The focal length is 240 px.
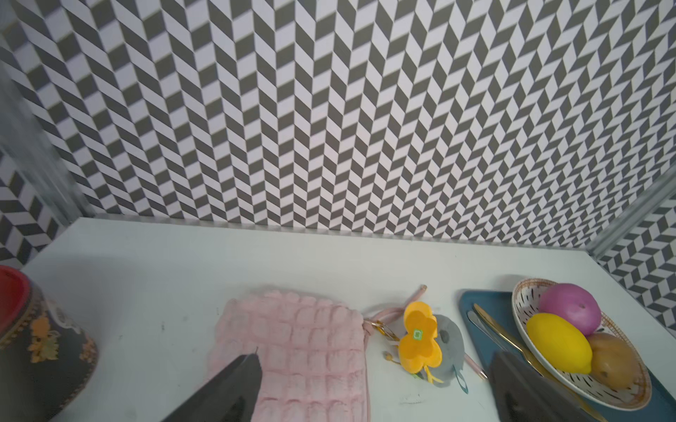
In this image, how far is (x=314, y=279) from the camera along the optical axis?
1.350 ft

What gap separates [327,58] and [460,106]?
8.57 inches

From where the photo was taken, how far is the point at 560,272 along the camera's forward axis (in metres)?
0.58

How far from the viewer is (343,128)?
391mm

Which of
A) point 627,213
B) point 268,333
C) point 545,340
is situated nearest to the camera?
point 268,333

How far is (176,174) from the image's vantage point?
1.352 feet

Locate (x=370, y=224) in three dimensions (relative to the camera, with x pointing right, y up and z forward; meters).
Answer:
(0.037, -0.004, 0.518)

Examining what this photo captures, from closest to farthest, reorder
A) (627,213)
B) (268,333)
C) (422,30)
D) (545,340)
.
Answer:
1. (268,333)
2. (422,30)
3. (545,340)
4. (627,213)

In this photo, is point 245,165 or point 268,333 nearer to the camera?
point 268,333

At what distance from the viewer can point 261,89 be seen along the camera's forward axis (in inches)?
13.61

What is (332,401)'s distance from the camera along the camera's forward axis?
25.9cm

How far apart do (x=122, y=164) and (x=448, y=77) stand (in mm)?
540

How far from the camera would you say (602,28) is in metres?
0.34

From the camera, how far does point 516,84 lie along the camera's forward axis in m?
0.37

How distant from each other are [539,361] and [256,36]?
592mm

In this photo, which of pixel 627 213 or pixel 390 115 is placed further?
pixel 627 213

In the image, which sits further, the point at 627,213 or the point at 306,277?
the point at 627,213

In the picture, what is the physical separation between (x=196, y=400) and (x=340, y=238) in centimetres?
42.8

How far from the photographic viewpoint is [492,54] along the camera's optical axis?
34.3 centimetres

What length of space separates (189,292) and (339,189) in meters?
0.29

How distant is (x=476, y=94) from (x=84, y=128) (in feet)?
1.96

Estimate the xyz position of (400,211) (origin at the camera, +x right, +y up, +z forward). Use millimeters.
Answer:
(99, 22, 504)

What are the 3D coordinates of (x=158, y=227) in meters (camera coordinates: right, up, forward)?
(-0.356, -0.008, 0.428)
